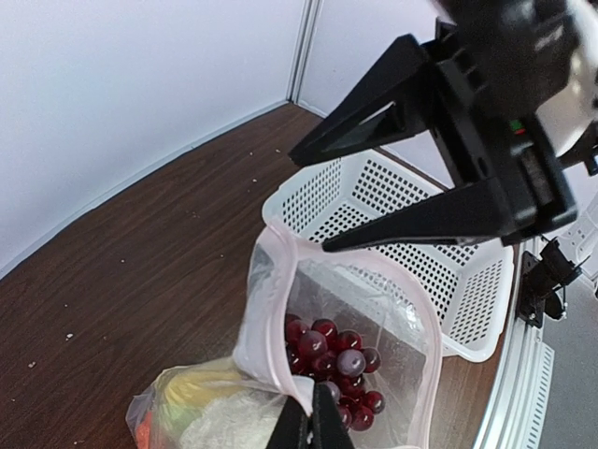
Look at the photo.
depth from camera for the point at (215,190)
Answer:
approximately 54.7 cm
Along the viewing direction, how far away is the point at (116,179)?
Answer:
approximately 50.5 cm
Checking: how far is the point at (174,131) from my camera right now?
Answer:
approximately 57.2 cm
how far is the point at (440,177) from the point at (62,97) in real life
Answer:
approximately 79.5 cm
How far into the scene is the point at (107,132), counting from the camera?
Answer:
approximately 43.8 cm
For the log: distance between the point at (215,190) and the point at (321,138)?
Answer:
approximately 44.6 cm
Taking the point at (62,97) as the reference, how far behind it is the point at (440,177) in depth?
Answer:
approximately 39.7 cm
